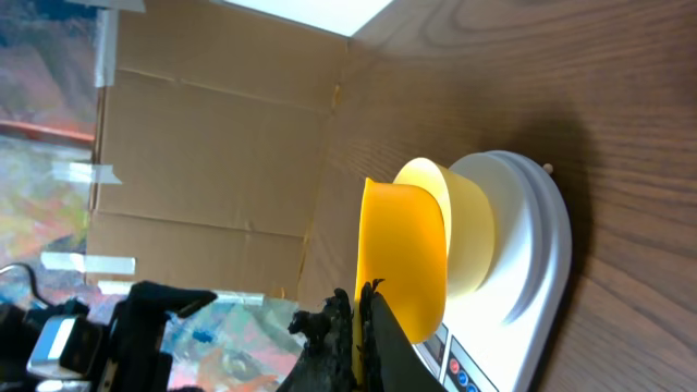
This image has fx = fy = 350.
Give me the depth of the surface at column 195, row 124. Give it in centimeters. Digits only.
95.4

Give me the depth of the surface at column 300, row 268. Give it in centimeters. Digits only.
111.4

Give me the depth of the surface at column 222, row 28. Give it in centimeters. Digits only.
92.0

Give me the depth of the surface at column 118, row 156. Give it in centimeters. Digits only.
93.2

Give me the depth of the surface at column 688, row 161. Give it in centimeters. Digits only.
17.9

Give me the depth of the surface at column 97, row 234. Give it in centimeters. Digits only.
96.5

